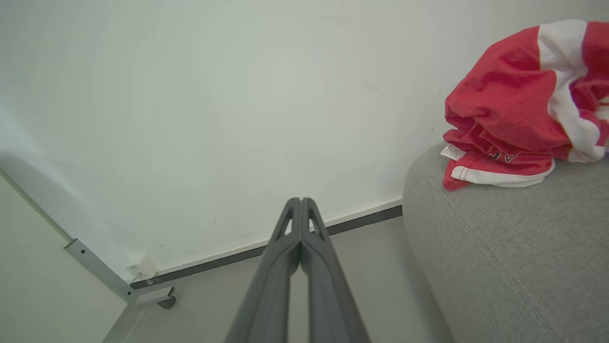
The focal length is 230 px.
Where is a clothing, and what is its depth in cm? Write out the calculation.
Position in the image: (527, 104)
Edges: (525, 29), (525, 186)
Size in pixels = 186 - 29 = 157 px
Real size ≈ 16.1 cm
Depth = focal length * real size / size in pixels = 230 * 16.1 / 157 = 23.6 cm
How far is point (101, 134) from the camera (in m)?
0.68
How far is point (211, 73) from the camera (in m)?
0.58
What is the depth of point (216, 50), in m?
0.55
